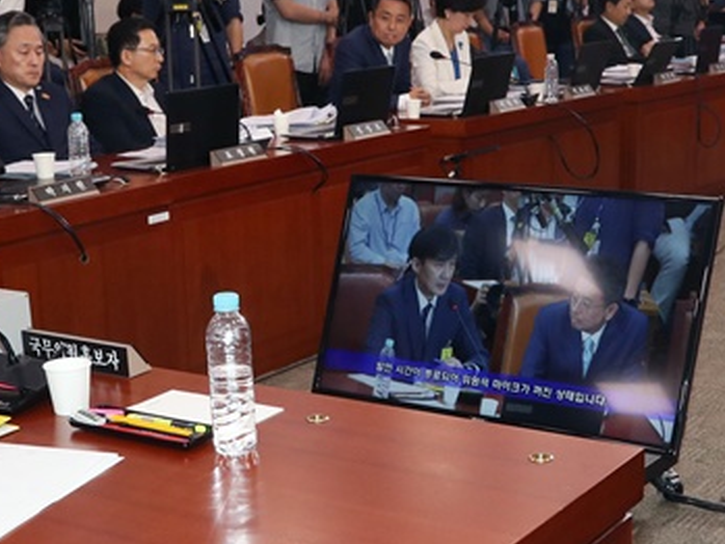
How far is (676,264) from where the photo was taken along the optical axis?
254cm

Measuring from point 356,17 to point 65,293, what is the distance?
3.59 meters

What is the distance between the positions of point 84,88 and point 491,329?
336 centimetres

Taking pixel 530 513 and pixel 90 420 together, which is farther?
pixel 90 420

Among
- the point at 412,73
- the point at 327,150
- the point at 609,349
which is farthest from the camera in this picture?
the point at 412,73

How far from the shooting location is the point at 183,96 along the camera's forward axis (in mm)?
4052

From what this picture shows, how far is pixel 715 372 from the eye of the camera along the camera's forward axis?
4.59 meters

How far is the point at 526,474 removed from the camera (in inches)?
66.4

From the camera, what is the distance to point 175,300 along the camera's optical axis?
4131 millimetres

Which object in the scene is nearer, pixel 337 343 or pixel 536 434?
pixel 536 434

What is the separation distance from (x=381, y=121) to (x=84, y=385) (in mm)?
3072

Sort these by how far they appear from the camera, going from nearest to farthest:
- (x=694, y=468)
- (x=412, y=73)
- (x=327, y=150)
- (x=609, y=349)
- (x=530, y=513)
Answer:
(x=530, y=513)
(x=609, y=349)
(x=694, y=468)
(x=327, y=150)
(x=412, y=73)

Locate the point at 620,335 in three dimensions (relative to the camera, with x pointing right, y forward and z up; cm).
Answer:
(45, 254, -11)

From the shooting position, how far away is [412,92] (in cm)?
532

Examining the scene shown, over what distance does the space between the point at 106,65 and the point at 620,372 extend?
11.2 ft

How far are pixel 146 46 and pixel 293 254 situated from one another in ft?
2.95

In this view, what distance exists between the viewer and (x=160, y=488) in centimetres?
168

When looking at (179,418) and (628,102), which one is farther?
(628,102)

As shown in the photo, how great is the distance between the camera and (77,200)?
12.4 ft

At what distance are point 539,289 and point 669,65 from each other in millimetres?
4822

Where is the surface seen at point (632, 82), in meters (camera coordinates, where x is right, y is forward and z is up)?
(1.16, 6.40, 0.82)

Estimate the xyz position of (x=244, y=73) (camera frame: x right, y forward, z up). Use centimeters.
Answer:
(-45, 551, 75)

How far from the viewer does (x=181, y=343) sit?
4.17m
